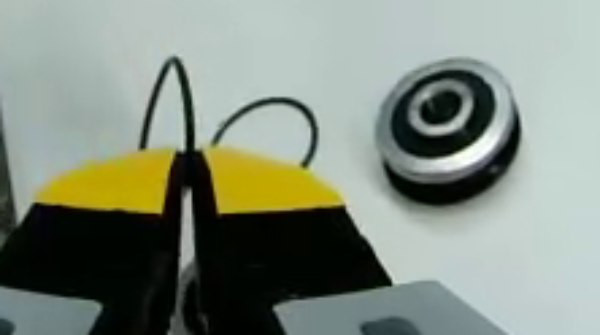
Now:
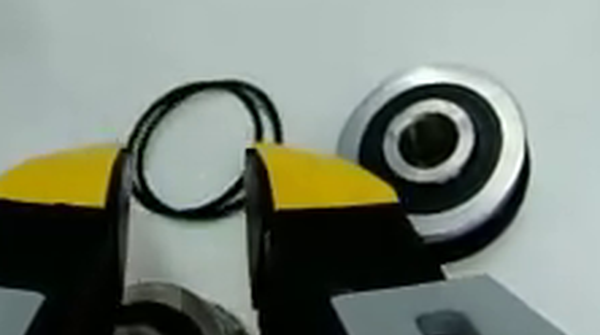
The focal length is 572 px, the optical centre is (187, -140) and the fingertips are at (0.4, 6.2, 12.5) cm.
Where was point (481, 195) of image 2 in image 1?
[476, 147]
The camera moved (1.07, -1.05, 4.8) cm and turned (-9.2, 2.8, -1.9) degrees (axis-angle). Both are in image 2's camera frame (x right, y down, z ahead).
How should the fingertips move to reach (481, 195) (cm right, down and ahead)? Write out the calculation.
In image 1: (476, 147)
Lens distortion: large, but it mostly cancels out here
Without the rotation = (476, 147) rotated by (9.2, -2.8, 1.9) degrees = (417, 43)
Disparity in y = 43 - 195 = -152 px
Pixels from centre = 43 - (-140) = 183 px
Depth = (focal length · move down - pixels from centre · move ahead) / disparity = (572 · (-1.05) - 183 · 4.8) / (-152) = (-600.6 - 878.4) / (-152) = -1479 / (-152) = 9.7 cm
Right of the camera ≈ 6.4 cm
Down from the camera ≈ 7.4 cm
Offset = (right, down, depth) - fingertips = (6.4, 7.4, 9.7) - (0.4, 6.2, 12.5) = (6.0, 1.2, -2.8) cm
Would the fingertips close on that exact spot? no
